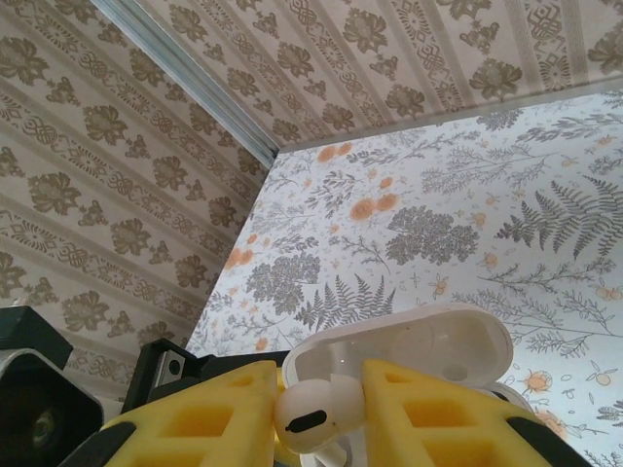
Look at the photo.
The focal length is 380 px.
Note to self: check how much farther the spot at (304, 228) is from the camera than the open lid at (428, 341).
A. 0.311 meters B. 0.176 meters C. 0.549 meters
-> C.
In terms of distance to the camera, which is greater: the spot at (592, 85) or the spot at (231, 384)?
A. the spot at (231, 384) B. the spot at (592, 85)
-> B.
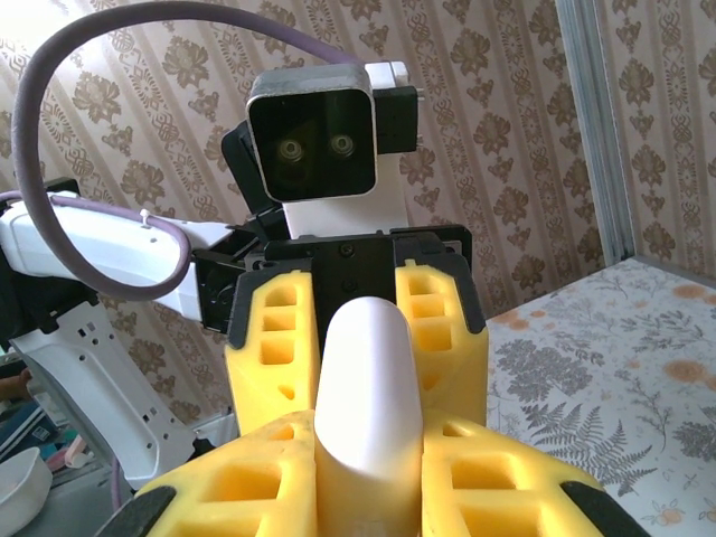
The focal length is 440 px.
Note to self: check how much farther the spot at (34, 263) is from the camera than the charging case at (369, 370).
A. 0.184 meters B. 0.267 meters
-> B.
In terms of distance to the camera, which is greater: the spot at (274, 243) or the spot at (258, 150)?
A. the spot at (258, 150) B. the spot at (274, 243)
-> B.
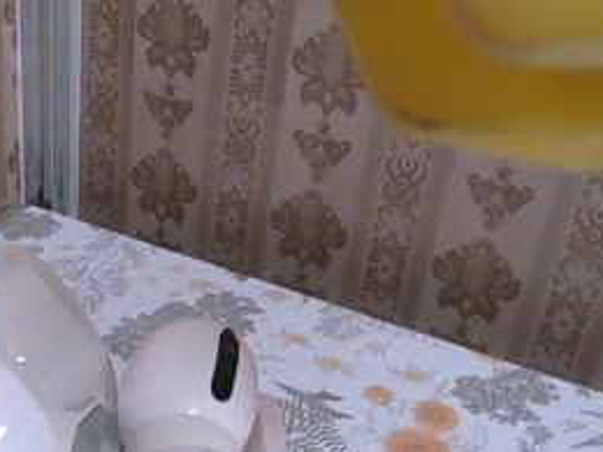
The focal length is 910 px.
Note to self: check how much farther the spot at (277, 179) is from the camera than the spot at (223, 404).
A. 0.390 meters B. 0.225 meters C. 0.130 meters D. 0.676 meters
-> D.
